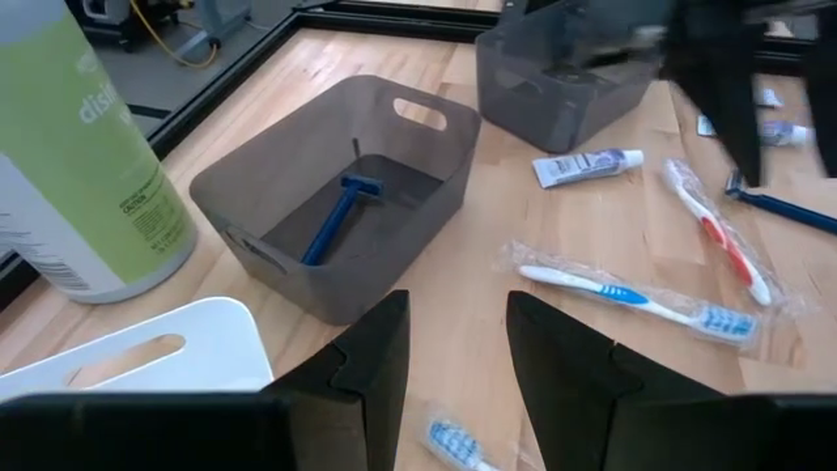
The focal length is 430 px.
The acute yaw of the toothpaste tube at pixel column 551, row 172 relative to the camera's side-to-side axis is 0°.
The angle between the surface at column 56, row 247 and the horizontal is 89°.
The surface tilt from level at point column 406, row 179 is 2°.
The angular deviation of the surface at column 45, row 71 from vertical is 0°.
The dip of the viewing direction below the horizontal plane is 48°.
